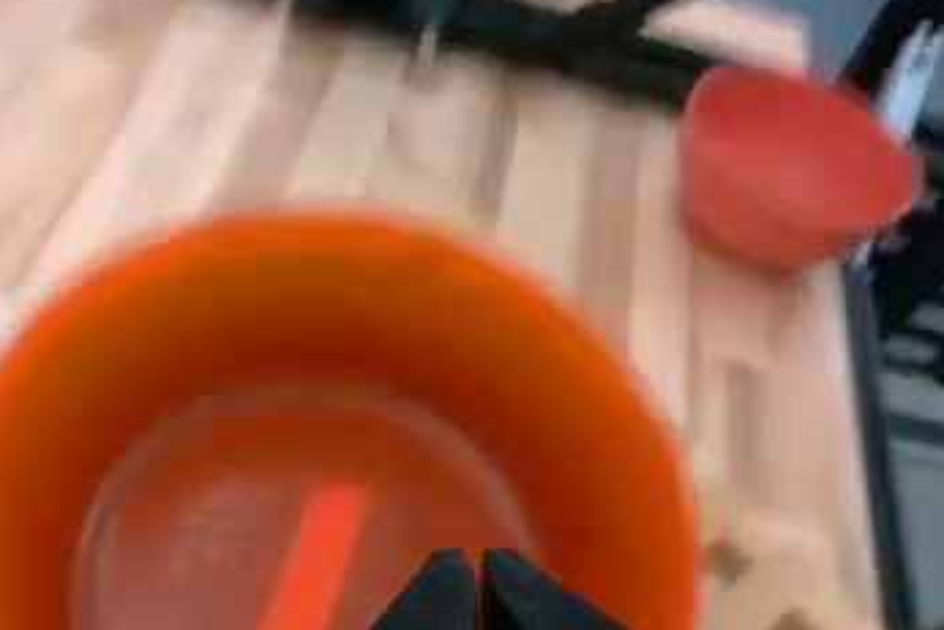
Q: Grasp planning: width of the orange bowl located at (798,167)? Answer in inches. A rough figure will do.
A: Approximately 6 inches.
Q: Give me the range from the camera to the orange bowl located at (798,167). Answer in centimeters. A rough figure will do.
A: The camera is 62 centimeters from the orange bowl located at (798,167).
